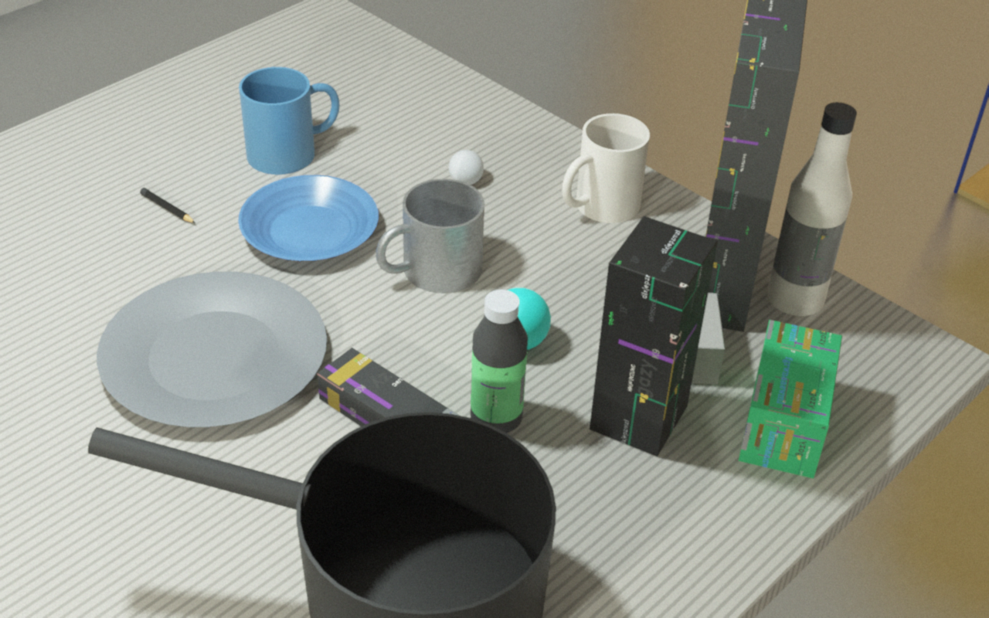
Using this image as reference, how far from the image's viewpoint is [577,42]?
3.533m

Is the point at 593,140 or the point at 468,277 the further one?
the point at 593,140

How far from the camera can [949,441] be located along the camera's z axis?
2.510 metres

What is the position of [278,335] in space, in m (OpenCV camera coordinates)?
(-0.214, 0.026, 1.338)

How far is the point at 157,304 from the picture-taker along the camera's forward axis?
1.355m

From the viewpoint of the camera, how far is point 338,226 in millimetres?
1471

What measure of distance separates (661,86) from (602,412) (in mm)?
2267

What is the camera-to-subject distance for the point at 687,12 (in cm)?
366.7

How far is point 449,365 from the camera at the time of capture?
1.322 m

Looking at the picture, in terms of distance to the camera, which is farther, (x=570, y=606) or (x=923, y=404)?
(x=923, y=404)

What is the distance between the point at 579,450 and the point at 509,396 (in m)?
0.085

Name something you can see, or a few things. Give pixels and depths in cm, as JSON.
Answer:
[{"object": "pot", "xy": [399, 516], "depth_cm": 117.4}, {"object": "bottle", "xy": [499, 363], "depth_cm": 119.5}]

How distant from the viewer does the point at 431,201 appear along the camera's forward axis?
4.655 ft

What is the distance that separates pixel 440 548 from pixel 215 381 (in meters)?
0.293

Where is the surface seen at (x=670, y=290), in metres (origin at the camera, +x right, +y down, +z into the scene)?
(0.145, -0.016, 1.113)

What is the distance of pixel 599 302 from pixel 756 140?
26.3 centimetres

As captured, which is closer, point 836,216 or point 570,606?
point 570,606

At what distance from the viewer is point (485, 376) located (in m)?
1.210
